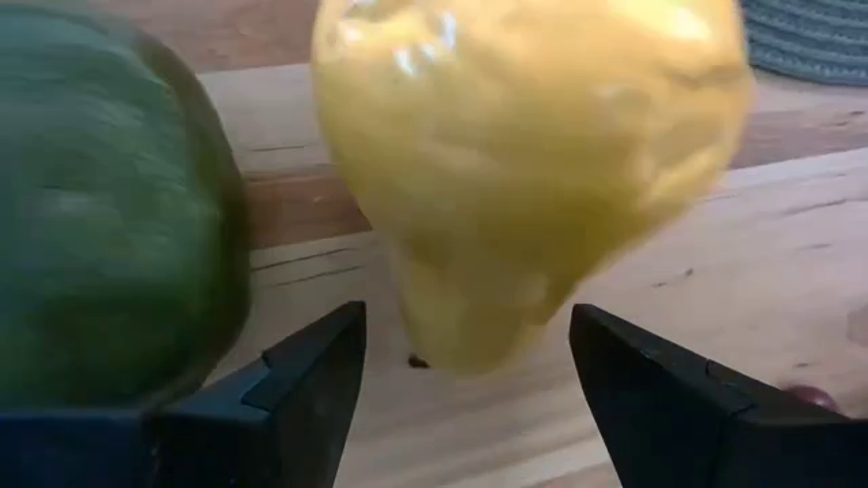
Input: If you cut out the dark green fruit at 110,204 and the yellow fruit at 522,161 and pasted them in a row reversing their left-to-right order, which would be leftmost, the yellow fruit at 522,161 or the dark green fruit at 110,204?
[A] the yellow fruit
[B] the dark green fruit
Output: A
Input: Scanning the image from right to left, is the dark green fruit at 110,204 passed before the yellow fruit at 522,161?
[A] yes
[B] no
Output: B
